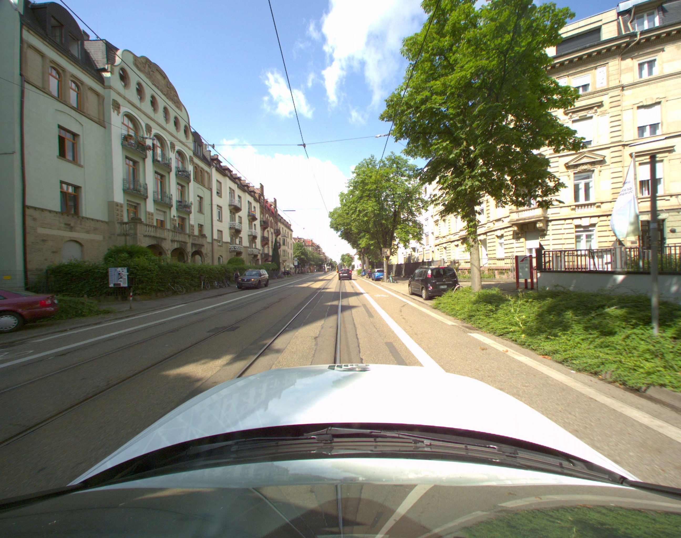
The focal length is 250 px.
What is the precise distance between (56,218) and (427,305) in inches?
866

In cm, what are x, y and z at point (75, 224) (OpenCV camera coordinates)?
(-1758, -272, 1659)

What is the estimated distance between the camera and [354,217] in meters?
25.0

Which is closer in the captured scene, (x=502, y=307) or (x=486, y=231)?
(x=502, y=307)

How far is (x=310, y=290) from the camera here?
1871 centimetres

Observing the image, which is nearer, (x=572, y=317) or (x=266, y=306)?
(x=572, y=317)

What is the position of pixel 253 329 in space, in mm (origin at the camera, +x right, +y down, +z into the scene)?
(-2433, 1622, 6748)

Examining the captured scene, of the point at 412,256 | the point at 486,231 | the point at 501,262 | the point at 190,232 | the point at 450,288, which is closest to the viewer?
the point at 450,288

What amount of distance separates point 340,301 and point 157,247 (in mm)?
20514

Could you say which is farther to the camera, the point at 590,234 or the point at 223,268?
the point at 223,268

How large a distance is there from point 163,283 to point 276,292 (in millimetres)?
6946

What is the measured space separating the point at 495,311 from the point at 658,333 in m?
3.32

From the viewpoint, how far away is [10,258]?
13560mm

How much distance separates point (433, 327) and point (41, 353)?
8714 millimetres

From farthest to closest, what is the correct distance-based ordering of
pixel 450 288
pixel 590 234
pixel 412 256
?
pixel 412 256, pixel 590 234, pixel 450 288

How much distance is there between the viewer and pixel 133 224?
18999 mm

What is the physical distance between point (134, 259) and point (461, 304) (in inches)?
699

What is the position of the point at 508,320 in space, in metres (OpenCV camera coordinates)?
(3.96, 1.27, 6.20)

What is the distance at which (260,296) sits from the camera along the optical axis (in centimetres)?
1542

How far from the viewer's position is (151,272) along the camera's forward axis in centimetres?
1495

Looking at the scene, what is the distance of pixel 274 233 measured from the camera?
66.3 metres

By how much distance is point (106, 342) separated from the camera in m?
5.86

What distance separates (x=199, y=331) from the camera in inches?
262
